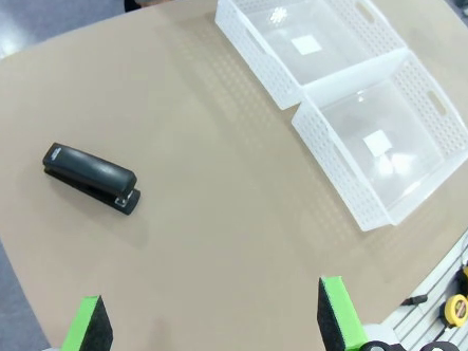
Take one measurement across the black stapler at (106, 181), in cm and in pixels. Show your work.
Real size: about 12.0 cm
Edge pixels: (47, 152), (138, 197)
Size in pixels = sqrt((138 - 47)^2 + (197 - 152)^2) = 102 px
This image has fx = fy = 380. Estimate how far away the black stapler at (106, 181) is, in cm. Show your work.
Depth = focal length * real size / size in pixels = 380 * 12.0 / 102 = 44.7 cm
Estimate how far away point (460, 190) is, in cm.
57.2
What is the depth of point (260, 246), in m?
0.470
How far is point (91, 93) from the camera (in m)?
0.507
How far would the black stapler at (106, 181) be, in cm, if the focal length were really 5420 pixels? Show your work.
Depth = focal length * real size / size in pixels = 5420 * 12.0 / 102 = 637.6 cm
